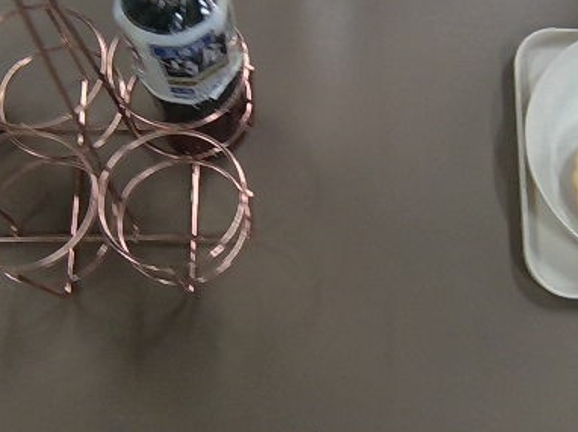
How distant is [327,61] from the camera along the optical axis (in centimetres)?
56.6

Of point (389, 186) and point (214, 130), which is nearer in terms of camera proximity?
point (214, 130)

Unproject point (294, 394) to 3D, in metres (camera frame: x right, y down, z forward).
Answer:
(0.004, 0.126, 0.501)

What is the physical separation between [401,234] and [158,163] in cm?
19.3

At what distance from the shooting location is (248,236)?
1.725 feet

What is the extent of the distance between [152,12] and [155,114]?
184mm

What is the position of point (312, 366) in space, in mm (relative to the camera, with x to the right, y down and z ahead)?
(17, 107, 506)

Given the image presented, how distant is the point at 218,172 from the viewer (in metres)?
0.54

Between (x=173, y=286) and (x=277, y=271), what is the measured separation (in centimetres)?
7.7

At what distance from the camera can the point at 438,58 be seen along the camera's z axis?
571mm

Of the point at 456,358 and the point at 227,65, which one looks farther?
the point at 456,358

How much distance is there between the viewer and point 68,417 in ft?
1.61

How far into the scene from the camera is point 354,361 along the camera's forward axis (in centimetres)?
50.8

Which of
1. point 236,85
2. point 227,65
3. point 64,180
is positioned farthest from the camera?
point 64,180

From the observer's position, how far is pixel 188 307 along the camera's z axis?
1.684 ft

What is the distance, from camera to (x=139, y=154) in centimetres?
54.1

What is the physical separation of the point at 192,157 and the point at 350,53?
156 mm

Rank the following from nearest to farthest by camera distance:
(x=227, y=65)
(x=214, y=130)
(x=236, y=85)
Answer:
(x=227, y=65), (x=236, y=85), (x=214, y=130)

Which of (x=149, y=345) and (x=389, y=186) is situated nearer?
(x=149, y=345)

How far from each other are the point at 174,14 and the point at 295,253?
0.714ft

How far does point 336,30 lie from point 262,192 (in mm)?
152

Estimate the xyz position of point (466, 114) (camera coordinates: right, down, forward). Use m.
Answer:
(0.143, -0.082, 0.560)

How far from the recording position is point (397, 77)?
565mm
